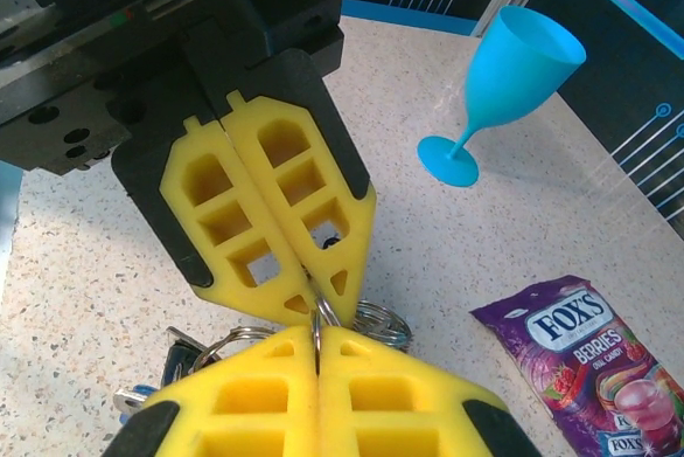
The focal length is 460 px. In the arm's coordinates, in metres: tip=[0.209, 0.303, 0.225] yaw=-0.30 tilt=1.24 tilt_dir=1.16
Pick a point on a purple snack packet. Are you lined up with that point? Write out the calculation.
Purple snack packet: at (591, 358)
Where the gripper would land if lowered vertically: below the picture
Gap right in the picture ≈ 0.284 m
Gap up in the picture ≈ 0.106 m
Picture right, in the arm's axes = (cos(yaw), sin(yaw)) = (cos(-0.30), sin(-0.30)) = (0.955, -0.296)
Picture up, in the arm's axes = (-sin(yaw), cos(yaw)) = (0.296, 0.955)
Move = gap right × picture right + gap up × picture up = 0.284 × (0.955, -0.296) + 0.106 × (0.296, 0.955) = (0.303, 0.017) m
Goal = tip + move = (0.209, 0.303) + (0.303, 0.017) = (0.512, 0.320) m
Distance to move = √(0.303² + 0.017²) = 0.303 m
Lined up (within 0.02 m)? 0.303 ≥ 0.02, so no
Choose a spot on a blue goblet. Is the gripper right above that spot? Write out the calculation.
Blue goblet: at (511, 84)
Where the gripper would land if lowered vertically: below the picture
Gap right in the picture ≈ 0.201 m
Gap up in the picture ≈ 0.289 m
Picture right, in the arm's axes = (cos(yaw), sin(yaw)) = (cos(-0.30), sin(-0.30)) = (0.955, -0.296)
Picture up, in the arm's axes = (-sin(yaw), cos(yaw)) = (0.296, 0.955)
Move = gap right × picture right + gap up × picture up = 0.201 × (0.955, -0.296) + 0.289 × (0.296, 0.955) = (0.277, 0.216) m
Goal = tip + move = (0.209, 0.303) + (0.277, 0.216) = (0.486, 0.519) m
Distance to move = √(0.277² + 0.216²) = 0.351 m
Lined up (within 0.02 m)? 0.351 ≥ 0.02, so no
